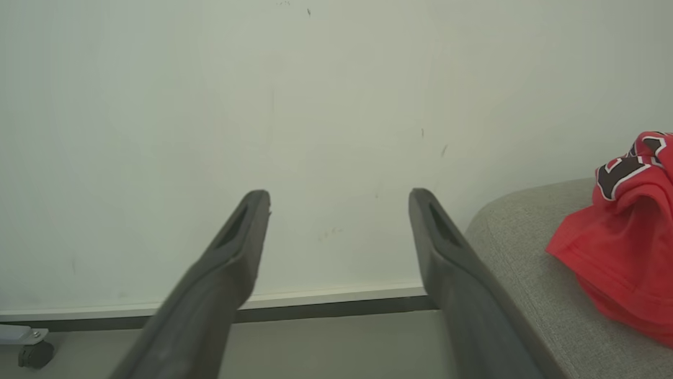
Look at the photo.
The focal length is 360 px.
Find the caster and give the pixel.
<34, 354>
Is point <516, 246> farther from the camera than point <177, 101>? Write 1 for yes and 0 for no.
0
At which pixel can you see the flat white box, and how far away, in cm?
can't see any flat white box
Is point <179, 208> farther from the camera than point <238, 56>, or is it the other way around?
point <179, 208>
